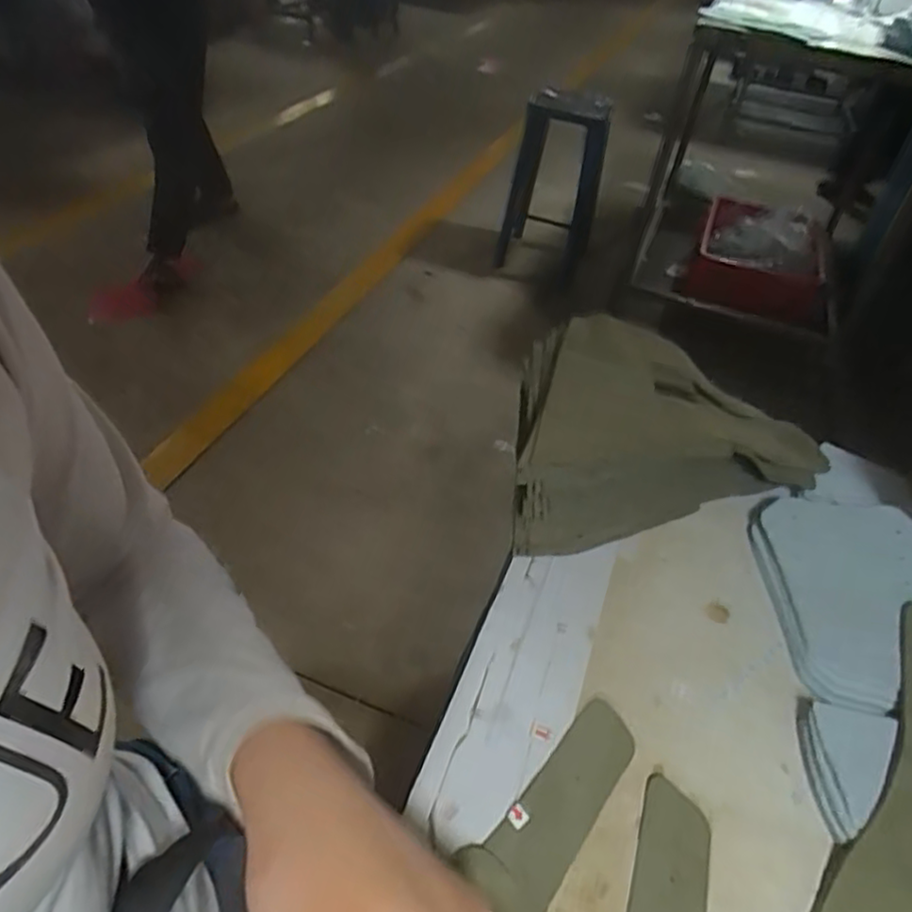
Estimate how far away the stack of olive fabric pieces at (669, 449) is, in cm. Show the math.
Edges: (516, 465), (828, 465)
True size ≈ 19.3 cm
Size in pixels = 828 - 516 = 312 px
Focal length ≈ 670 px
Distance from the camera = focal length × true size / size in pixels = 670 × 19.3 / 312 = 41.4 cm
